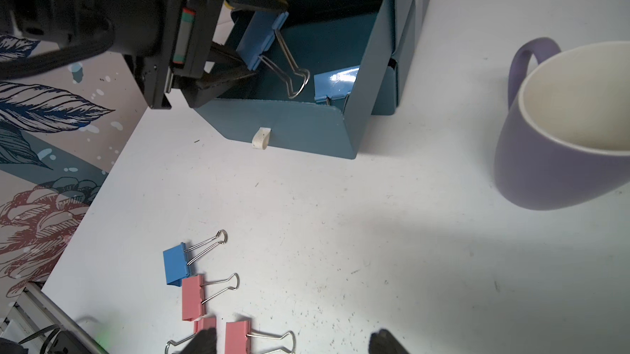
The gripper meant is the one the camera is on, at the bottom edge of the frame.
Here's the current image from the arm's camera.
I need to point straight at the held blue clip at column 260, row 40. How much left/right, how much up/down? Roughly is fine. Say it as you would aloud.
left: three centimetres, up: eleven centimetres
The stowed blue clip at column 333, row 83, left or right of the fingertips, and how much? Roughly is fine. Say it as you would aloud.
right: four centimetres
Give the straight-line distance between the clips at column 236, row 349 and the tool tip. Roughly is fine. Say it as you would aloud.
twenty-one centimetres
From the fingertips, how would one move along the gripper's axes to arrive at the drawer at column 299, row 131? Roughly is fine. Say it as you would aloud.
right: one centimetre, up: five centimetres, forward: seventeen centimetres
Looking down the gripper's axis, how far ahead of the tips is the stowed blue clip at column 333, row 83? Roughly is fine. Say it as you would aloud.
twenty-two centimetres
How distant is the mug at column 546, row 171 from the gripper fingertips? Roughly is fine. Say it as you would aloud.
twenty centimetres
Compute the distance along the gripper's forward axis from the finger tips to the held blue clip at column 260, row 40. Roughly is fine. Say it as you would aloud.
eighteen centimetres
